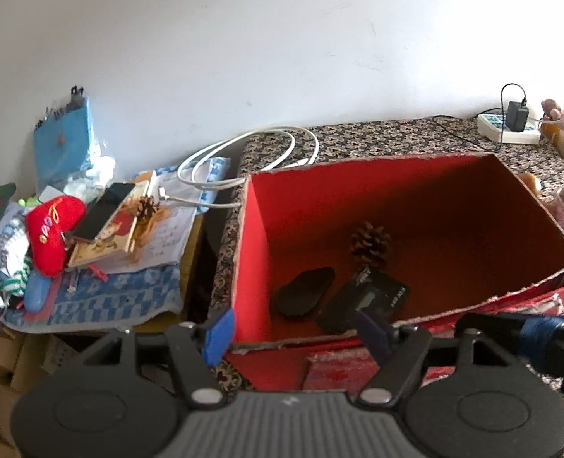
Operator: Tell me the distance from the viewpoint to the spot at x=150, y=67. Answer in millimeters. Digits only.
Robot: 527
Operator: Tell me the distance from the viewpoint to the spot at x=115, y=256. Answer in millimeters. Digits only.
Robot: 421
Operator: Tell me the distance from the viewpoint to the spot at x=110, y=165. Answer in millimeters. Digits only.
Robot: 634
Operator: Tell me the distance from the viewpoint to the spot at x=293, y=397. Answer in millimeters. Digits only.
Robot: 58
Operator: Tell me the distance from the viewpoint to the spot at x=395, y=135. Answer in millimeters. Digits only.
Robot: 554
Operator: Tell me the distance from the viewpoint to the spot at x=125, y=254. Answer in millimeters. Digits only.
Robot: 425
